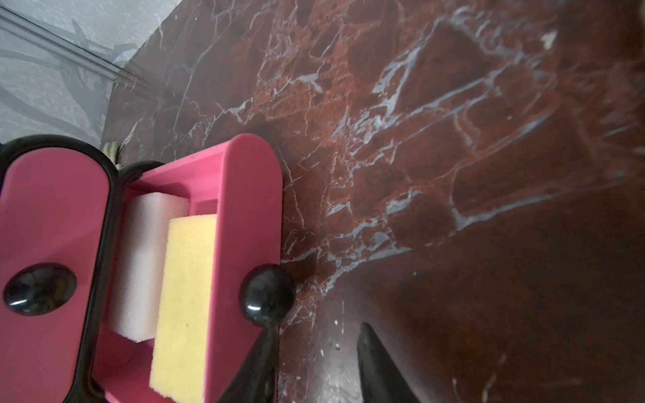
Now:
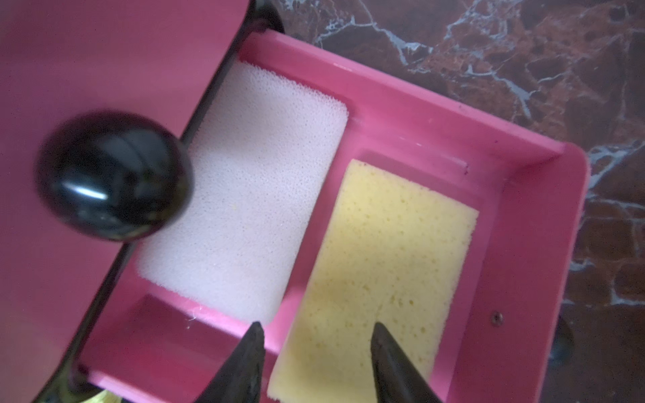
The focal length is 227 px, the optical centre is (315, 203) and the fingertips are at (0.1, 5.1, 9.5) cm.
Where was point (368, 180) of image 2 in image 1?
[176, 228]
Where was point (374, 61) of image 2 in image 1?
[227, 133]
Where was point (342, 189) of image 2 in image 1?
[168, 241]
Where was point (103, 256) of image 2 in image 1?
[75, 325]
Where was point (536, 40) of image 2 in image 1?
[311, 27]
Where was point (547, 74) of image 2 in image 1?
[326, 45]
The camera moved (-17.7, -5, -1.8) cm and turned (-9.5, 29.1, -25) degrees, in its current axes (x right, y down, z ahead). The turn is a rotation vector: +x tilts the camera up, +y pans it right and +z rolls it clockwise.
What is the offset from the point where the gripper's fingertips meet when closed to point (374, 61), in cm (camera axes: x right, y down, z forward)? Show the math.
In image 1: (227, 133)
Lens distortion: small
Without the rotation = (227, 133) rotated by (9.5, -29.1, 25) degrees = (106, -32)
Shift in x = 106 - 374 = -268 px
Pixels from centre = 106 - 315 = -209 px
Depth = (focal length * move right - pixels from centre * move ahead) / shift = (227 * (-17.7) - (-209) * (-1.8)) / (-268) = (-4017.9 - 376.2) / (-268) = -4394.1 / (-268) = 16.4 cm
Right of the camera ≈ 4.3 cm
Down from the camera ≈ -9.6 cm
Offset = (right, down, depth) - fingertips = (4.3, -9.6, 16.4) - (0.1, 5.1, 9.5) = (4.2, -14.7, 6.9) cm
Would closing now pinch that exact spot? no
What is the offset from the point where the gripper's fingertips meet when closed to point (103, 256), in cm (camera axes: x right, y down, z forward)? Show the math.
In image 1: (75, 325)
Lens distortion: small
Without the rotation = (75, 325) rotated by (9.5, -29.1, 25) degrees = (-643, 100)
Shift in x = -643 - 103 = -746 px
Pixels from centre = -643 - 315 = -958 px
Depth = (focal length * move right - pixels from centre * move ahead) / shift = (227 * (-17.7) - (-958) * (-1.8)) / (-746) = (-4017.9 - 1724.4) / (-746) = -5742.3 / (-746) = 7.7 cm
Right of the camera = (x - centre x) * depth / focal length = (103 - 315) * 7.7 / 227 = -7.2 cm
Down from the camera = (y - centre y) * depth / focal length = (256 - 203) * 7.7 / 227 = 1.8 cm
Offset = (right, down, depth) - fingertips = (-7.2, 1.8, 7.7) - (0.1, 5.1, 9.5) = (-7.3, -3.3, -1.8) cm
Would closing now pinch that exact spot? no
